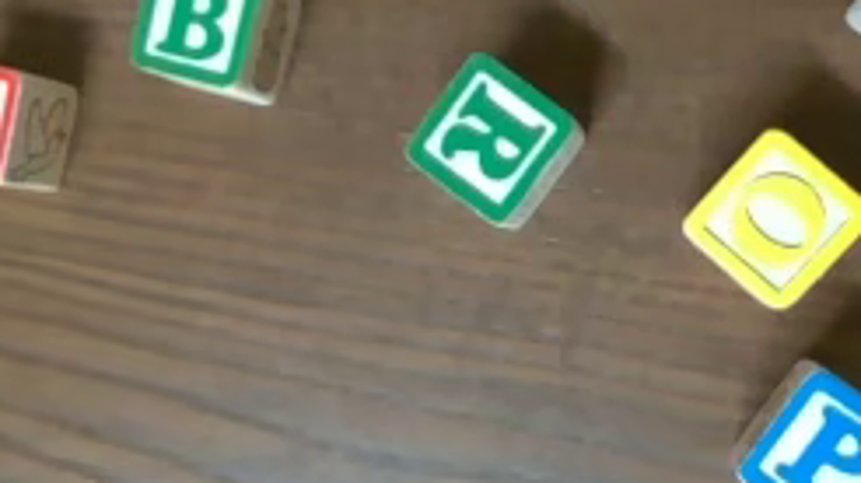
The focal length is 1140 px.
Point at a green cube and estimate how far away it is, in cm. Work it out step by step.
Position in the image: (498, 141)
Opposite edges: (440, 102), (552, 186)
Size in the image = √((552 − 440)² + (186 − 102)²) = 140 px
Real size ≈ 3.2 cm
Depth = focal length × real size / size in the image = 1140 × 3.2 / 140 = 26.1 cm
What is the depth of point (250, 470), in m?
0.314
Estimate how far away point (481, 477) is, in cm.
29.8
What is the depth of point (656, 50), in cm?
28.0
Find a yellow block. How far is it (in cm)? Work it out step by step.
Position in the image: (778, 222)
Opposite edges: (728, 275), (825, 169)
Size in the image = √((825 − 728)² + (275 − 169)²) = 144 px
Real size ≈ 3.0 cm
Depth = focal length × real size / size in the image = 1140 × 3.0 / 144 = 23.8 cm
